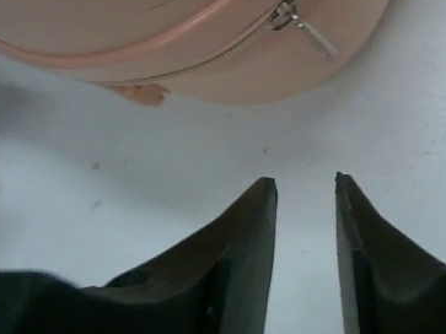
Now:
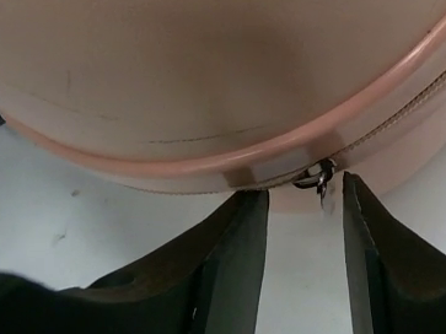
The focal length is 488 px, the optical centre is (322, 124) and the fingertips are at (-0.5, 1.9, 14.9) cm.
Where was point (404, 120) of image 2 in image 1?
out of view
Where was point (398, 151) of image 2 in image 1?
[345, 0]
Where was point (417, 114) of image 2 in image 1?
out of view
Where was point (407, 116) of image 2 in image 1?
out of view
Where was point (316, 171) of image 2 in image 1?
[283, 10]
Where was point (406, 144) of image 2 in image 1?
out of view
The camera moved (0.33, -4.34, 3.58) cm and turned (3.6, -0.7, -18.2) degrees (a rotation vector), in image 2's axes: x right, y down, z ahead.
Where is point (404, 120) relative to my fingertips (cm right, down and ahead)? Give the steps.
Match in image 1: out of view, so can't triangulate
Depth by eye ≈ 13.6 cm
Right of the camera = (x − centre x) × depth ÷ focal length = (404 − 322) × 13.6 ÷ 488 = 2.3 cm
Down from the camera = (y − centre y) × depth ÷ focal length = (120 − 124) × 13.6 ÷ 488 = -0.1 cm
Offset = (right, down, depth) − fingertips = (2.3, -0.1, 13.6) − (-0.5, 1.9, 14.9) = (2.8, -2.0, -1.3) cm
Would the fingertips close on that exact spot? no
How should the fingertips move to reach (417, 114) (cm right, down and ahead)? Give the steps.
Match in image 1: out of view, so can't triangulate
Depth by eye ≈ 13.8 cm
Right of the camera = (x − centre x) × depth ÷ focal length = (417 − 322) × 13.8 ÷ 488 = 2.7 cm
Down from the camera = (y − centre y) × depth ÷ focal length = (114 − 124) × 13.8 ÷ 488 = -0.3 cm
Offset = (right, down, depth) − fingertips = (2.7, -0.3, 13.8) − (-0.5, 1.9, 14.9) = (3.2, -2.2, -1.1) cm
Would the fingertips close on that exact spot? no
